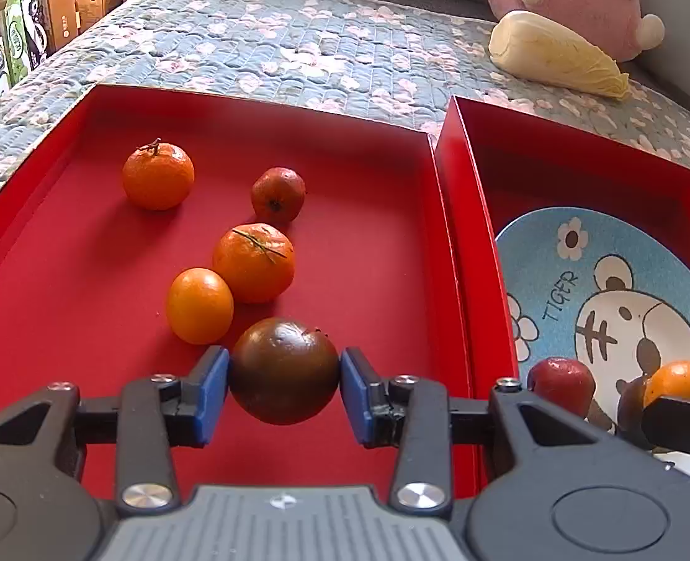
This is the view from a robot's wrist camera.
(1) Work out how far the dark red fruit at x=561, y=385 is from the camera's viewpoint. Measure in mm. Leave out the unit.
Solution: 188
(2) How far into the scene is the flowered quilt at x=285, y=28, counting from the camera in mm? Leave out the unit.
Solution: 461
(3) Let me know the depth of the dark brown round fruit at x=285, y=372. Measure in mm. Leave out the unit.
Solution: 139
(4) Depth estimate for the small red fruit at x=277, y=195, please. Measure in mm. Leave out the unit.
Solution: 246
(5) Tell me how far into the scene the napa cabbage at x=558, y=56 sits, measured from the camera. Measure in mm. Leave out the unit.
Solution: 458
